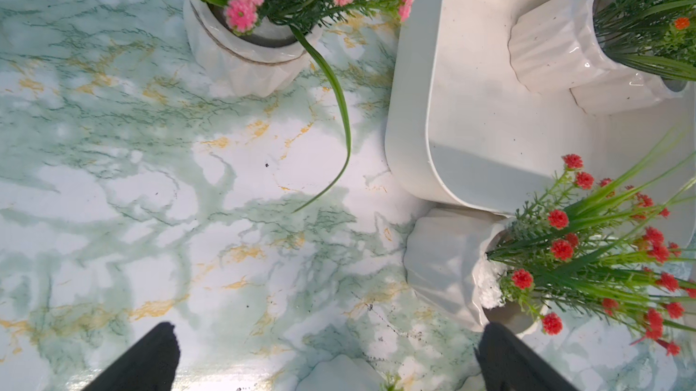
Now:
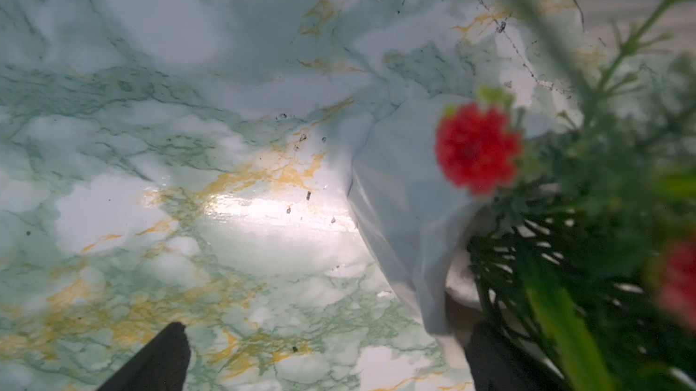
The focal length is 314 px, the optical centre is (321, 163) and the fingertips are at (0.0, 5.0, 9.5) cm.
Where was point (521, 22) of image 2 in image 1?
[381, 302]
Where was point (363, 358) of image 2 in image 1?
out of view
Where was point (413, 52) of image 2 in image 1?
[320, 332]
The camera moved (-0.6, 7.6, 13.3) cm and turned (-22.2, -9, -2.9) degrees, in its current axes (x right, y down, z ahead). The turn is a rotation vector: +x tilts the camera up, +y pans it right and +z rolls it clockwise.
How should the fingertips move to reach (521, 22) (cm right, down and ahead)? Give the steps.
In image 1: (381, 302)
Lens distortion: small, but non-square pixels can throw off triangulation
Depth by eye ≈ 16.1 cm
Right of the camera ≈ 10.2 cm
Down from the camera ≈ -6.8 cm
From the fingertips = (right, down, depth) - fingertips = (10.2, -6.8, 16.1) - (0.0, 5.0, 9.5) = (10.2, -11.8, 6.6) cm
Would the fingertips close on that exact spot? no
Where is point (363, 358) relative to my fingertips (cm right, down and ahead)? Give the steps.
In image 1: out of view, so can't triangulate
Depth by eye ≈ 20.1 cm
Right of the camera ≈ 2.6 cm
Down from the camera ≈ 11.7 cm
From the fingertips = (right, down, depth) - fingertips = (2.6, 11.7, 20.1) - (0.0, 5.0, 9.5) = (2.6, 6.7, 10.6) cm
Would the fingertips close on that exact spot? no
